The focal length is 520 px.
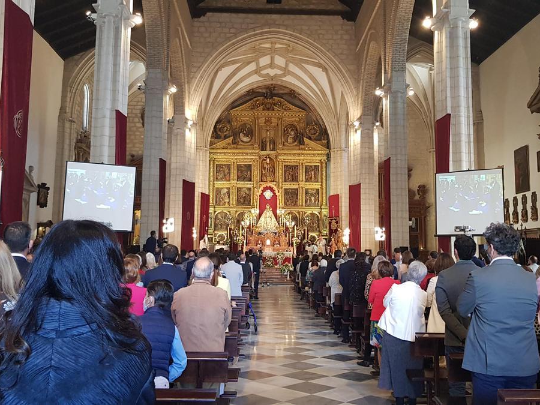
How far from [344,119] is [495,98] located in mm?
10352

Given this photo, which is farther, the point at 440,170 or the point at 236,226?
the point at 236,226

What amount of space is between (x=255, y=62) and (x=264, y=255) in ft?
33.7

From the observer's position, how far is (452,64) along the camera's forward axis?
32.5 feet

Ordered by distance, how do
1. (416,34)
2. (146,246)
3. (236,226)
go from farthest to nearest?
(236,226) > (416,34) > (146,246)

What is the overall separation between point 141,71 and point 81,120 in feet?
14.7

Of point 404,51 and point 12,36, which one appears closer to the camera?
point 12,36

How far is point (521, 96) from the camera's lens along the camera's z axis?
54.5 feet

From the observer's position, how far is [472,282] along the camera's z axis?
3173mm

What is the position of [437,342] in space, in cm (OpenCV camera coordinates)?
(147, 123, 460)

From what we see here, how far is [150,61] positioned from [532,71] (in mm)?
11651

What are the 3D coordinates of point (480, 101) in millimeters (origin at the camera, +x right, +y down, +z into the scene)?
(8001, -3846, 19785)

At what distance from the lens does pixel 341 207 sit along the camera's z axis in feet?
90.9

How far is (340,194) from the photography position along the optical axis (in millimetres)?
29065

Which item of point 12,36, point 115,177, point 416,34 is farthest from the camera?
point 416,34

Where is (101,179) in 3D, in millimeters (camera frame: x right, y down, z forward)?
(-2660, -359, 8236)

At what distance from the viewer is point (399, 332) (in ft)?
15.6

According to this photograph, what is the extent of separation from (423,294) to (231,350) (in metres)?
2.12

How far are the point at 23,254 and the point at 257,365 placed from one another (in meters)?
4.19

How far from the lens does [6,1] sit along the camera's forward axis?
598cm

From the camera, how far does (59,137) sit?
1925cm

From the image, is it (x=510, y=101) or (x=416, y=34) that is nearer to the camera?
(x=510, y=101)

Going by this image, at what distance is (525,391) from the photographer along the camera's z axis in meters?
2.74
